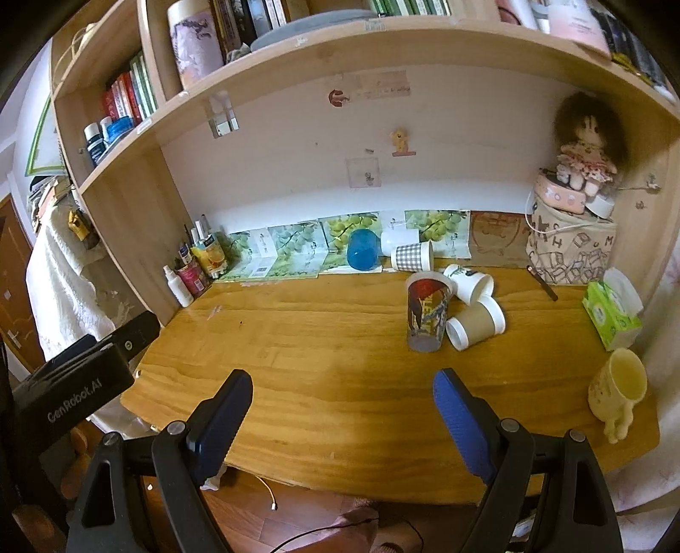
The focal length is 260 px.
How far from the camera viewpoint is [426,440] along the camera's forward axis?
30.3cm

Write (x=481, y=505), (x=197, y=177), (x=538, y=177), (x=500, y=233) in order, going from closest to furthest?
(x=481, y=505)
(x=538, y=177)
(x=500, y=233)
(x=197, y=177)

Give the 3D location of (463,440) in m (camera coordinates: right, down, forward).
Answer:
(0.043, 0.051, 0.079)

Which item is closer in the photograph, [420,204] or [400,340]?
[400,340]

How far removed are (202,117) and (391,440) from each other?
2.566 ft

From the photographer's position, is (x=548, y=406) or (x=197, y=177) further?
(x=197, y=177)

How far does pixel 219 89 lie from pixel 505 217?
0.621 meters

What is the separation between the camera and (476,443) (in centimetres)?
6.9

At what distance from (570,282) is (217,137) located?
35.25 inches

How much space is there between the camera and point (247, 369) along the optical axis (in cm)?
45.5

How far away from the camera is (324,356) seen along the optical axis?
44.6 centimetres

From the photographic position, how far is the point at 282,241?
69.8 cm

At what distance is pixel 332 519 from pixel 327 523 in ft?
0.090

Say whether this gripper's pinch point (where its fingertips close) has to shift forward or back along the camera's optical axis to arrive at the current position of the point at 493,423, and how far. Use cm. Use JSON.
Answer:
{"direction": "back", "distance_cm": 5.7}

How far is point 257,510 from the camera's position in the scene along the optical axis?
791mm

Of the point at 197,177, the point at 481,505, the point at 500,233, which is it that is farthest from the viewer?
the point at 197,177

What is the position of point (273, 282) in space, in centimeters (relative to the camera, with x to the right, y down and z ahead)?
(-17.7, -4.4, 64.5)

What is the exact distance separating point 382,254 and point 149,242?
0.618 m

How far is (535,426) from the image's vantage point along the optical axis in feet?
0.876

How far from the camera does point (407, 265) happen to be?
53.6 centimetres

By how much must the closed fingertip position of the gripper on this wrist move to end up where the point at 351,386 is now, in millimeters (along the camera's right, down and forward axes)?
(10, 97, 264)

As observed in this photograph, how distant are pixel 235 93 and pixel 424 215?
0.533m

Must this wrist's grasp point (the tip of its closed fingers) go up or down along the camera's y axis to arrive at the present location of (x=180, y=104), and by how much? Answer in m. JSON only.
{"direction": "up", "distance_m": 0.278}

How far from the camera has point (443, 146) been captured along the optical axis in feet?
1.462

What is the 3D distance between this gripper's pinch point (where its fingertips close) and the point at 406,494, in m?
0.252

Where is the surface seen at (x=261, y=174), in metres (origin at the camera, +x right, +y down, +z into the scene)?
(-0.204, -0.308, 0.570)
